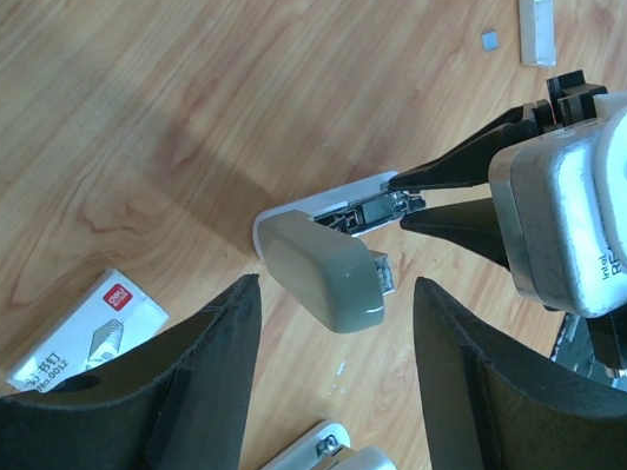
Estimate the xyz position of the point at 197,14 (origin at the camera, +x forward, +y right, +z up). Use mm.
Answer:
(236, -53, 102)

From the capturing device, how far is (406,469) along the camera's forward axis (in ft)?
1.089

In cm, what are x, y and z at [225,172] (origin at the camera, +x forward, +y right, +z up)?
(24.8, -4.2, 3.0)

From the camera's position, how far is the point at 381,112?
1.007 feet

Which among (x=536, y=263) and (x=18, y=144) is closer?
(x=536, y=263)

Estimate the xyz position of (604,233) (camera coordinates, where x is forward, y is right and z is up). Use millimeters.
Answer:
(111, 65, 0)

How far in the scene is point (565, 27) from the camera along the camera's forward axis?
432 millimetres

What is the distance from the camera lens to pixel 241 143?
0.830 ft

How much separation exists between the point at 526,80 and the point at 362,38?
0.175 metres

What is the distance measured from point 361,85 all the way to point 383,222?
0.083 metres

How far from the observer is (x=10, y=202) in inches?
7.75

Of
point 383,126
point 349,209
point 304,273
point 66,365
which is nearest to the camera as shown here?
point 304,273

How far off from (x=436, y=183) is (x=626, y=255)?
0.128m

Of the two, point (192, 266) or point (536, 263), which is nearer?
point (536, 263)

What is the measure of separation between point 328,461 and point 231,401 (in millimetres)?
182

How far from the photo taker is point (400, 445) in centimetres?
32.8

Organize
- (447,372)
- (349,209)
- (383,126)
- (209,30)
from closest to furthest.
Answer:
(447,372) → (209,30) → (349,209) → (383,126)

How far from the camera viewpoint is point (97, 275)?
21.6 centimetres

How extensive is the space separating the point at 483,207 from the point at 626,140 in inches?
5.56

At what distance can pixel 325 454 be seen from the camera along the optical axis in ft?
0.910

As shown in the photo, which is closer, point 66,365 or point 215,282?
point 66,365

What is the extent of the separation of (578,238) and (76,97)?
19.2 centimetres

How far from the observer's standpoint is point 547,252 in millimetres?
115
